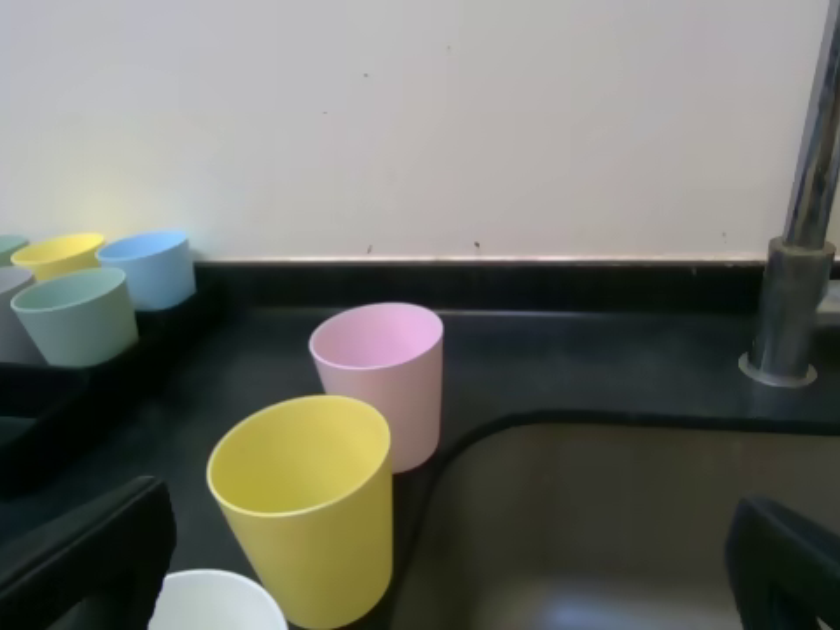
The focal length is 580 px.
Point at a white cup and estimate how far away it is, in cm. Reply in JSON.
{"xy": [219, 602], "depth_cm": 18.7}
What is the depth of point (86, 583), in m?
0.073
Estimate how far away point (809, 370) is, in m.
0.394
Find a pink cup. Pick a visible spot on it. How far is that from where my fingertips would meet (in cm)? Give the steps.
Where the fingertips would meet: at (457, 496), depth ≈ 9.9 cm
Pink cup: at (378, 378), depth ≈ 29.4 cm
Ahead = object depth - fingertip depth = 29.4 - 9.9 = 19.5 cm
Right of the fingertips ≈ -4.0 cm
Down from the fingertips ≈ -0.1 cm
Distance = sqrt(ahead^2 + right^2 + down^2) = sqrt(19.5^2 + (-4.0)^2 + (-0.1)^2) = 19.9 cm
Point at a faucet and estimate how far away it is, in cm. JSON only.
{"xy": [809, 193], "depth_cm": 34.3}
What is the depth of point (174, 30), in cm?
48.6
